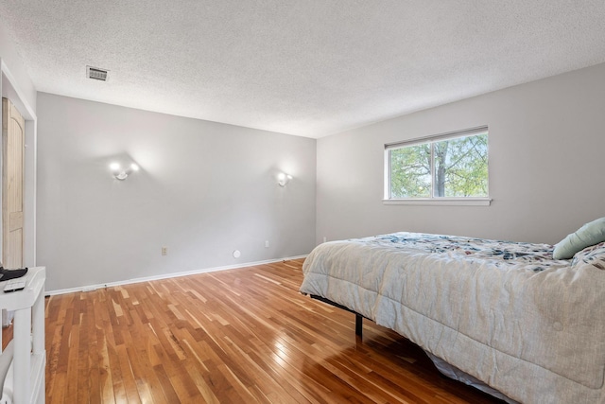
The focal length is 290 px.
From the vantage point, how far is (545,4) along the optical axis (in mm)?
1900

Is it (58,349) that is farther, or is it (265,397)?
(58,349)

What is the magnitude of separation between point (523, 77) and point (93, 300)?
5335 millimetres

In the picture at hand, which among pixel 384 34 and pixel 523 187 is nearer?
pixel 384 34

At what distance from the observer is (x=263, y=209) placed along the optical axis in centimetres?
526

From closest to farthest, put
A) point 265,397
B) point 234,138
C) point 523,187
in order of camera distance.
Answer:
point 265,397 → point 523,187 → point 234,138

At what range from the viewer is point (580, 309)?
4.12 ft

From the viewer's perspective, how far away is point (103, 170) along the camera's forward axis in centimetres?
384

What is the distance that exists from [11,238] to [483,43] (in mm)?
4533

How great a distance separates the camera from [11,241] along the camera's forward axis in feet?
8.73

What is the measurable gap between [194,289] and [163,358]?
5.44 ft

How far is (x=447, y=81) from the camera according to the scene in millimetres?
3137

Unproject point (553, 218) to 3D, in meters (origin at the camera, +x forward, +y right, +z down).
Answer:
(2.96, 2.59, 0.17)

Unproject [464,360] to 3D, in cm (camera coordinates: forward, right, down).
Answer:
(157, 89, 86)

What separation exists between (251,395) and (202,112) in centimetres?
372

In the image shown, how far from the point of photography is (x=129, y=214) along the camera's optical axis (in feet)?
13.1

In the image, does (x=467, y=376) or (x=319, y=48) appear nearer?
(x=467, y=376)

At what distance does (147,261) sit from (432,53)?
432 cm

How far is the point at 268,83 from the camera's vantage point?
3217 mm

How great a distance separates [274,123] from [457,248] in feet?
11.6

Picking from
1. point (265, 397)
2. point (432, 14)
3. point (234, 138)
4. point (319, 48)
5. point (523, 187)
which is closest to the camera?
point (265, 397)

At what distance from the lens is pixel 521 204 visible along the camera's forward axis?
318 cm

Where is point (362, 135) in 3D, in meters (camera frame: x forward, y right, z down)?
(4.99, 1.05, -1.15)
